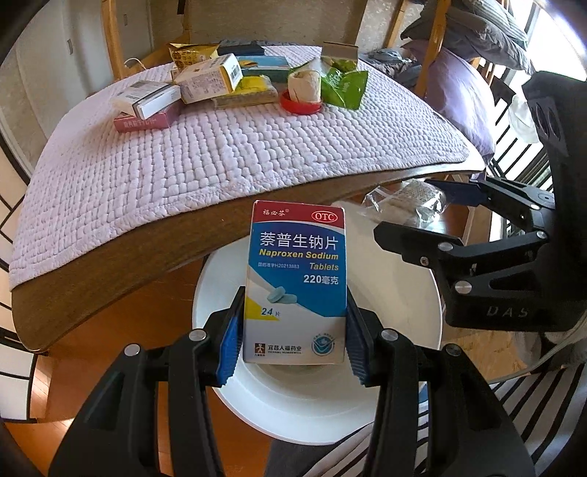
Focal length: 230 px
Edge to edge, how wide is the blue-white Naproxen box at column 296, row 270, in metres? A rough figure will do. 0.04 m.
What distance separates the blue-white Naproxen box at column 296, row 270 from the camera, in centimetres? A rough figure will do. 10 cm.
